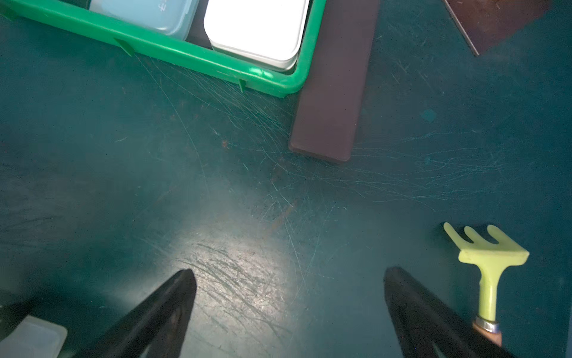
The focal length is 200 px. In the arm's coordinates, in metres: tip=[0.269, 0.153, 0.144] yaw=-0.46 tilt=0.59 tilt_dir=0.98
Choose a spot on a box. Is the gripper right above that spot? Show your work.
Box: pixel (186, 52)
Where the gripper would land: (276, 233)
Gap right in the image ≈ -0.081 m
Gap up in the image ≈ 0.151 m
Image right, in the arm's axes = (cos(yaw), sin(yaw)) = (cos(-0.46), sin(-0.46)) = (0.896, -0.444)
Image up, in the arm's axes = (-sin(yaw), cos(yaw)) = (0.444, 0.896)
Move = gap right × image right + gap up × image up = -0.081 × (0.896, -0.444) + 0.151 × (0.444, 0.896) = (-0.006, 0.171) m
Goal = tip + move = (0.269, 0.153) + (-0.006, 0.171) = (0.263, 0.324) m
Distance to move = √((-0.006)² + 0.171²) = 0.171 m
Lined up (within 0.02 m)? 0.171 ≥ 0.02, so no
